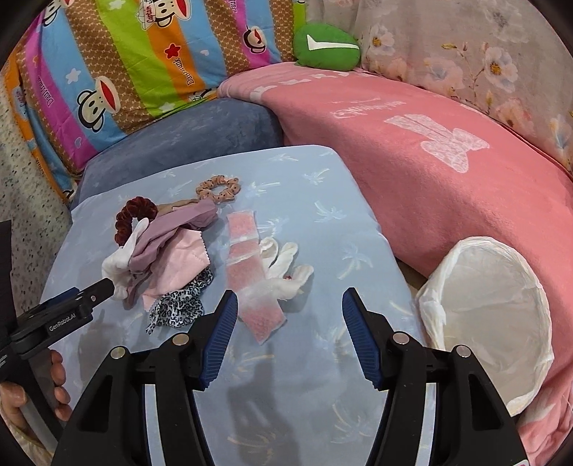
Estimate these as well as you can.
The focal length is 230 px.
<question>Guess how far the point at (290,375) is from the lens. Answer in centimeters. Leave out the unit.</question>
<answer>17.8</answer>
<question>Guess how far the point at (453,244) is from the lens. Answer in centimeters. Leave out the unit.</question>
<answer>32.3</answer>
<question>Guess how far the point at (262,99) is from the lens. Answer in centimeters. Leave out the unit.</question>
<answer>66.7</answer>
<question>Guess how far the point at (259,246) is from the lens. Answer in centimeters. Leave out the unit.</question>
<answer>25.9</answer>
